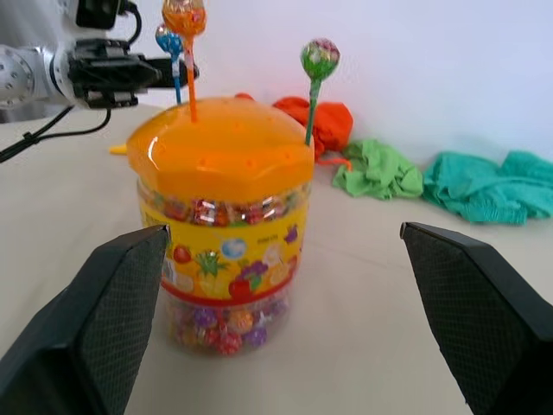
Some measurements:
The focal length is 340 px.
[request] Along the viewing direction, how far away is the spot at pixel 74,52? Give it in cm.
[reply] 31.2 cm
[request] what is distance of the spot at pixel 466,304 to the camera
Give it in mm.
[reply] 70 mm
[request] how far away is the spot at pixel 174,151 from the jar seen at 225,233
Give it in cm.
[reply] 6.4 cm
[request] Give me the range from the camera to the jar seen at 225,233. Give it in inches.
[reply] 9.2 in
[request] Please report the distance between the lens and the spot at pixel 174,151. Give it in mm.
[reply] 219 mm
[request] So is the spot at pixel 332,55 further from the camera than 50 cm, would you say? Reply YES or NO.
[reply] NO
